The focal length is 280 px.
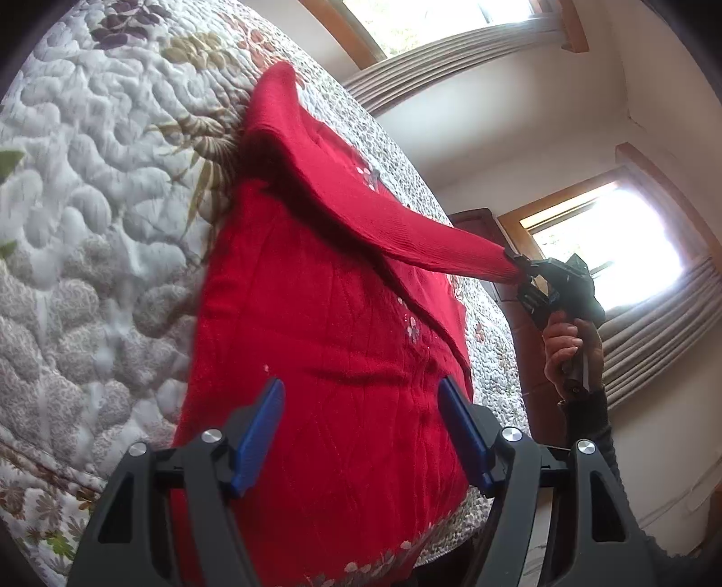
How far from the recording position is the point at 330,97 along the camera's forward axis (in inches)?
14.22

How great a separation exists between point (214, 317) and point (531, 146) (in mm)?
2844

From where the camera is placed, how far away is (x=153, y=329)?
0.09 metres

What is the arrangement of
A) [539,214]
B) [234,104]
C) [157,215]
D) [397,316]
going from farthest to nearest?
[539,214], [397,316], [234,104], [157,215]

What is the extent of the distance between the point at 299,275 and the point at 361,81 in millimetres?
1883

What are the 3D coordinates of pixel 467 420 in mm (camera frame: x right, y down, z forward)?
(40, 43, 93)

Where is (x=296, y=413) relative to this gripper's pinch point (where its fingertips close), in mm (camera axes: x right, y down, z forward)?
(-34, 21, 5)

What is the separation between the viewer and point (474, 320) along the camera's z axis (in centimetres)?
75.6

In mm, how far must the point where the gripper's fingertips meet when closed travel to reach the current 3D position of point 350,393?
54

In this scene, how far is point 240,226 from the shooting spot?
13.6cm

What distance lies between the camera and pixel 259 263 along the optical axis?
0.14 m

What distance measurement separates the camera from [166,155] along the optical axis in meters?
0.10

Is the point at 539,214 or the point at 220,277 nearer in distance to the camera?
the point at 220,277

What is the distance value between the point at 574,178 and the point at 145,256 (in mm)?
2604

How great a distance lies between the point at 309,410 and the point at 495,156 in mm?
2664

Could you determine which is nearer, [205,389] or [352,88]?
[205,389]

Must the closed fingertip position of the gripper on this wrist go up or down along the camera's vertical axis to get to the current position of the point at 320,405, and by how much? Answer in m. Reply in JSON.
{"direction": "down", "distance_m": 0.022}

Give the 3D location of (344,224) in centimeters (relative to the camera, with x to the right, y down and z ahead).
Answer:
(-1.3, -6.5, 20.8)

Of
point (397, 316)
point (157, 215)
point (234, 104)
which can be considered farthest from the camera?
point (397, 316)

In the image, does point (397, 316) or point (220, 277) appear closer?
point (220, 277)

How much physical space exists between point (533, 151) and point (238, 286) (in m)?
2.85

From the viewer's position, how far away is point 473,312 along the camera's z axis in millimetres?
766

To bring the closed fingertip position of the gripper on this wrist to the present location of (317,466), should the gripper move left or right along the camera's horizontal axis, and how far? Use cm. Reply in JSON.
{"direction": "left", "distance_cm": 2.4}

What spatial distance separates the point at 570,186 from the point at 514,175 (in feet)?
1.76

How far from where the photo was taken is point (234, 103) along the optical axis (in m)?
0.15

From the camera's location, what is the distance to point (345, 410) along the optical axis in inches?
6.68

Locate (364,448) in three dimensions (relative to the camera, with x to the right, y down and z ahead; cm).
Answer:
(0.3, 9.6, 17.3)
